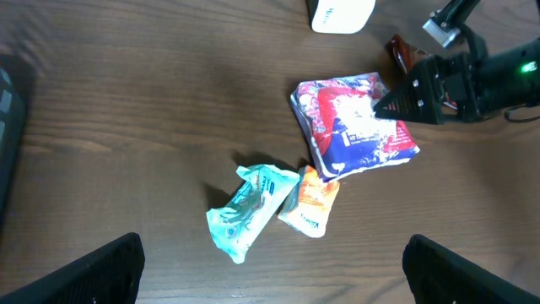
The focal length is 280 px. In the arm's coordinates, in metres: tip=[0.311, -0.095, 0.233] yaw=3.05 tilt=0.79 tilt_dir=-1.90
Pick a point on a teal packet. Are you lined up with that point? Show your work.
Teal packet: pixel (237, 220)
Where the gripper would land if lowered vertically: (225, 241)
Offset right in the picture ≈ 0.012 m
Offset up in the picture ≈ 0.021 m
Picture right, in the arm's axes = (cos(yaw), sin(yaw)) = (cos(3.05), sin(3.05)) = (-0.996, 0.091)
Picture up, in the arm's axes = (-sin(yaw), cos(yaw)) = (-0.091, -0.996)
Move = offset right × picture right + offset up × picture up = 0.012 × (-0.996, 0.091) + 0.021 × (-0.091, -0.996) = (-0.014, -0.020) m
Goal = tip + move = (0.311, -0.095) + (-0.014, -0.020) = (0.297, -0.115) m
Distance to move = √((-0.014)² + (-0.020)²) = 0.024 m
Lined up (within 0.02 m)? 0.024 ≥ 0.02, so no
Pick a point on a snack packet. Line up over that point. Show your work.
Snack packet: pixel (305, 214)
Where the gripper would land if lowered vertically: (225, 241)
Offset right in the picture ≈ 0.090 m
Offset up in the picture ≈ 0.030 m
Picture right, in the arm's axes = (cos(yaw), sin(yaw)) = (cos(3.05), sin(3.05)) = (-0.996, 0.091)
Picture up, in the arm's axes = (-sin(yaw), cos(yaw)) = (-0.091, -0.996)
Move = offset right × picture right + offset up × picture up = 0.090 × (-0.996, 0.091) + 0.030 × (-0.091, -0.996) = (-0.092, -0.022) m
Goal = tip + move = (0.311, -0.095) + (-0.092, -0.022) = (0.219, -0.117) m
Distance to move = √((-0.092)² + (-0.022)²) = 0.095 m
Lined up before moving (within 0.02 m)? 0.095 ≥ 0.02, so no
